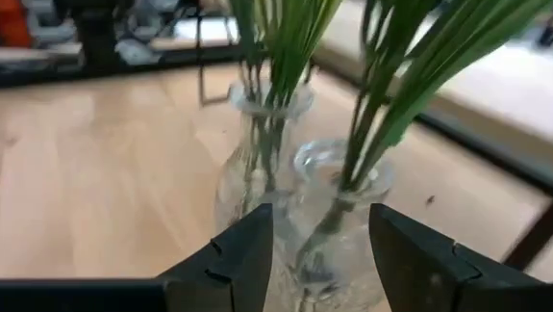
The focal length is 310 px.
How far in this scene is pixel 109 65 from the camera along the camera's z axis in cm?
53.1

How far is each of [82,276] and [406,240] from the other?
0.804 ft

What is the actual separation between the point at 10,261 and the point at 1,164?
15.0cm

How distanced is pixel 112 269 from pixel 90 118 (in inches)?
10.54

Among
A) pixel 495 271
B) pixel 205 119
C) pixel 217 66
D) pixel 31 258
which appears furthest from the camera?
pixel 217 66

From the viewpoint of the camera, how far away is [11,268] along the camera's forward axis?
0.772ft

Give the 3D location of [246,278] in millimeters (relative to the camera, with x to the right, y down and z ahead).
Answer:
(-7, 27, 68)

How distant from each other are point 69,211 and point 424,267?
0.312 m

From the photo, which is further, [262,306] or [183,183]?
[183,183]

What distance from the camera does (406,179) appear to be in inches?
14.43

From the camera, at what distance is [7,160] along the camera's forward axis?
34.3 cm

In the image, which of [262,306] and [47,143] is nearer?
[262,306]

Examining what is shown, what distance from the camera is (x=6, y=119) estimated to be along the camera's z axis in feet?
1.352

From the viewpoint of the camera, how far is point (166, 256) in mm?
253

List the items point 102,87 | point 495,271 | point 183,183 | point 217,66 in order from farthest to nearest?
point 217,66
point 102,87
point 183,183
point 495,271

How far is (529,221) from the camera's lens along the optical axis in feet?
1.032

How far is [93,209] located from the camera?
0.291m

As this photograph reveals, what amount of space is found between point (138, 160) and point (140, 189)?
0.174ft

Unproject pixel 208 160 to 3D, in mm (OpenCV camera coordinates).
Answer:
(-80, 5, 370)

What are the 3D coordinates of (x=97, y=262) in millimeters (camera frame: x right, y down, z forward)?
(-138, 82, 244)

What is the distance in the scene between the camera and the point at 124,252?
25.3cm

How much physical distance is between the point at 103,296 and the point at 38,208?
320 millimetres

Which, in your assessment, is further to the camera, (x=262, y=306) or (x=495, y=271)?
(x=262, y=306)
